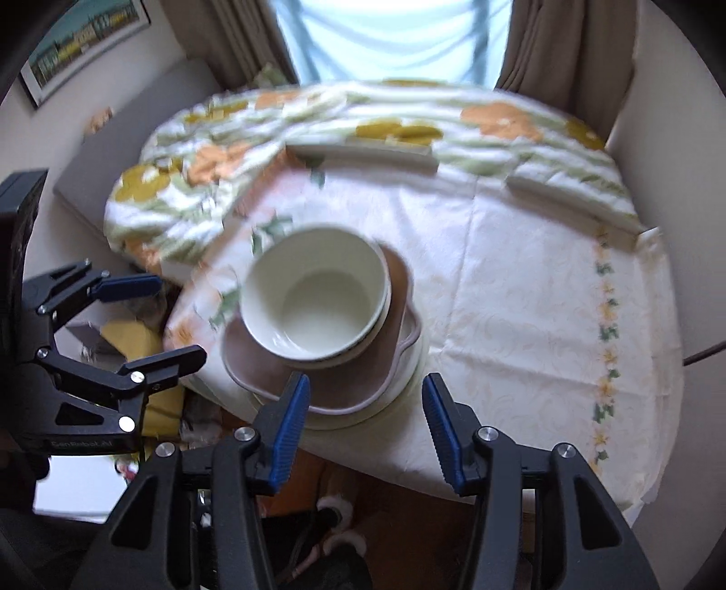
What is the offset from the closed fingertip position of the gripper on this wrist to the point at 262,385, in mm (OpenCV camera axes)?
(-78, 22, 68)

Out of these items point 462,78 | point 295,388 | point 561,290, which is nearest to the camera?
point 295,388

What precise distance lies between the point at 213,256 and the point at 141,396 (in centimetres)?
30.7

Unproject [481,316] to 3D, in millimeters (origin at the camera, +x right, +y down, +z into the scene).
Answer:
(122, 9, 272)

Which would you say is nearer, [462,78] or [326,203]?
[326,203]

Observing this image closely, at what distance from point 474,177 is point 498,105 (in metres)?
0.719

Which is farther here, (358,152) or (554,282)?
(358,152)

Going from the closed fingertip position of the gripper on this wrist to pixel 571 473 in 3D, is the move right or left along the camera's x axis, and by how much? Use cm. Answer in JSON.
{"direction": "right", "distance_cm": 6.0}

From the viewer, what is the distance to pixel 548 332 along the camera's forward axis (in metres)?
0.252

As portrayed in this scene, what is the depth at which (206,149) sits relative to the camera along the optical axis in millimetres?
789

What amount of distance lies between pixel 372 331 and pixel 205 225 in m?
0.682

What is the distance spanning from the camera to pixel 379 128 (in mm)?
713

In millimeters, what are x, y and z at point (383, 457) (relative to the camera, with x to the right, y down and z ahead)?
(18, 135, 226)

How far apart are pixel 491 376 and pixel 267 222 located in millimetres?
348

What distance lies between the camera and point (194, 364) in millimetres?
135

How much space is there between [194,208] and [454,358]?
84.8cm

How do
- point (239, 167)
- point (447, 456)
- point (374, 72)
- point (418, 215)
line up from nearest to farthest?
1. point (447, 456)
2. point (418, 215)
3. point (239, 167)
4. point (374, 72)

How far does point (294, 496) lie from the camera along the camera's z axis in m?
0.724

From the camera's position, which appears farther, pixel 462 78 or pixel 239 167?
pixel 462 78

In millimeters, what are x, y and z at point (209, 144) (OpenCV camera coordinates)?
(-577, -613, 801)

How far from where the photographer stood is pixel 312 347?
0.720ft

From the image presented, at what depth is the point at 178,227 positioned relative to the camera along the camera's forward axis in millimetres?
686

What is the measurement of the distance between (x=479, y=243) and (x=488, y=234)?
20 millimetres

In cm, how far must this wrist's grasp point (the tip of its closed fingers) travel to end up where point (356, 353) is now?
6.5

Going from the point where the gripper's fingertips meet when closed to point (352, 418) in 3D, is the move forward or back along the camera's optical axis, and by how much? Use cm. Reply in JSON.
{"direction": "forward", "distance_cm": 7.5}

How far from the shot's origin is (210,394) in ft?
0.932

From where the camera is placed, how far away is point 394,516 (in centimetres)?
67.8
